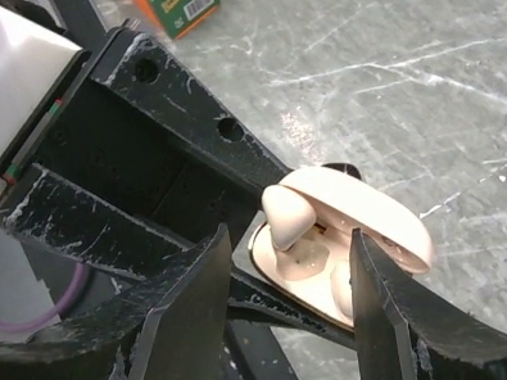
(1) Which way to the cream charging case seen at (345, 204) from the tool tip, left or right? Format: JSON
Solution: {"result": "right"}
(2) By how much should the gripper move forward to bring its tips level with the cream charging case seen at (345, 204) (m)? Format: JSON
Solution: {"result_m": 0.009}
